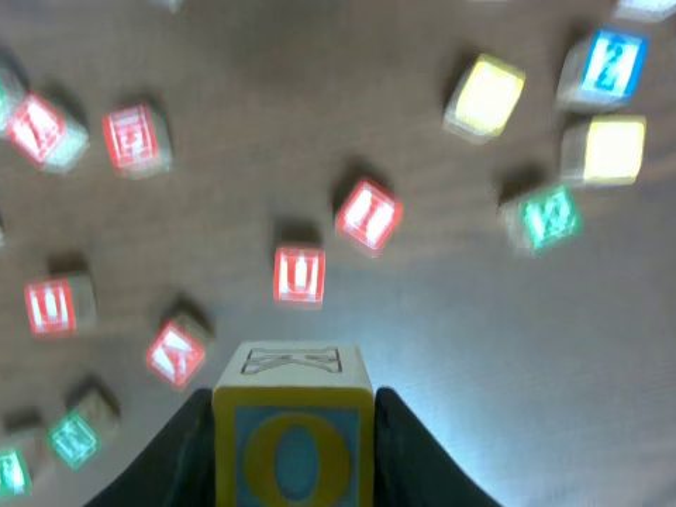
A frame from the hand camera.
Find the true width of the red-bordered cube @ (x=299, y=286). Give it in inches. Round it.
1 inch
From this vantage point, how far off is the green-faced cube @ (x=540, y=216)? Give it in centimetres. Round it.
27 centimetres
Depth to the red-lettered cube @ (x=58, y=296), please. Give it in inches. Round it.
11 inches
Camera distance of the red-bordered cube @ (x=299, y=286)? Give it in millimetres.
277 millimetres
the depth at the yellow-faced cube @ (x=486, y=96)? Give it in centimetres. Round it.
26 centimetres
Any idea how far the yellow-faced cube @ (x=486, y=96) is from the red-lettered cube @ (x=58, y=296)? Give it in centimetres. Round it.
28 centimetres
